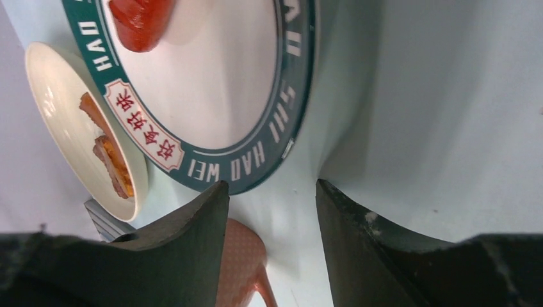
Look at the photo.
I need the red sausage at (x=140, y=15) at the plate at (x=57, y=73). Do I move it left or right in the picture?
left
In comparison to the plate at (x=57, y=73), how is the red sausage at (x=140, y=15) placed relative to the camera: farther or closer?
closer
